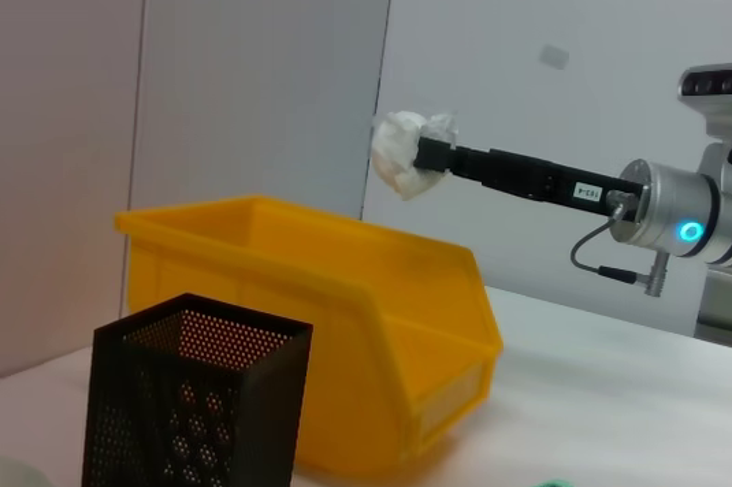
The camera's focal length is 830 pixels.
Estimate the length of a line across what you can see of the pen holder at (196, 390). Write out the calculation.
Real size ≈ 9.7 cm
Edge pixels: (87, 416), (296, 437)
Size in the image = √((296 − 87)² + (437 − 416)²) = 210 px
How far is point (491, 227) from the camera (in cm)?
96.7
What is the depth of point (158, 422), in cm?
35.5
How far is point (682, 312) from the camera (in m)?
0.922
